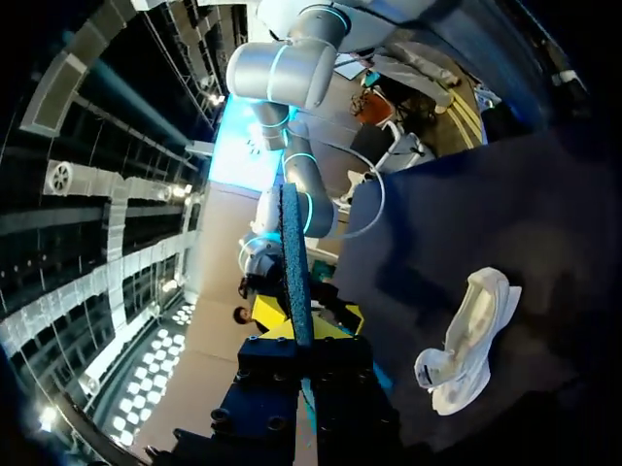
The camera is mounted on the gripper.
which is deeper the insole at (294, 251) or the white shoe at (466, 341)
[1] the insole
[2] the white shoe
[2]
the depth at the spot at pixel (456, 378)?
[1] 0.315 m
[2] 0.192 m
[2]
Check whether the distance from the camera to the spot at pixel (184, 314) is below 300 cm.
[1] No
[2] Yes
[1]
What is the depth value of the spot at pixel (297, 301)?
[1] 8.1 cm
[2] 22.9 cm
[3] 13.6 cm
[1]
